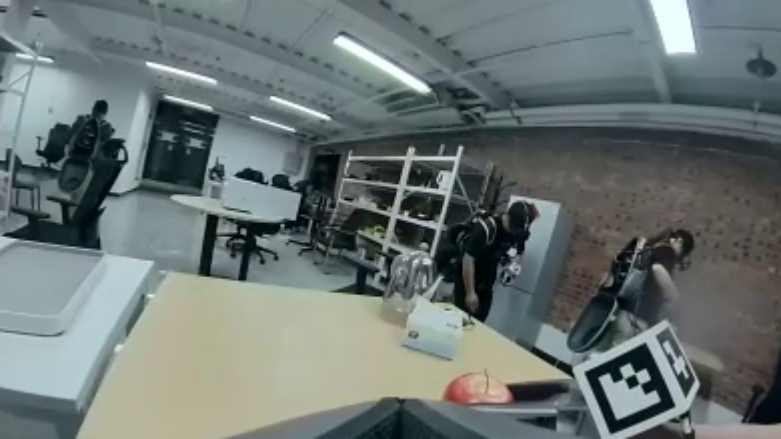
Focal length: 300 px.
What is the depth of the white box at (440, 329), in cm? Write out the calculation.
Physical size ≈ 13.2 cm
Opposite edges: (407, 320), (461, 336)
Size in pixels = √((461 - 407)² + (336 - 320)²) = 56 px
Distance = focal length · physical size / size in pixels = 300 · 13.2 / 56 = 70.7 cm
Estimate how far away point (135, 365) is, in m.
0.351
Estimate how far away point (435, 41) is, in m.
2.671
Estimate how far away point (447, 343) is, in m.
0.691
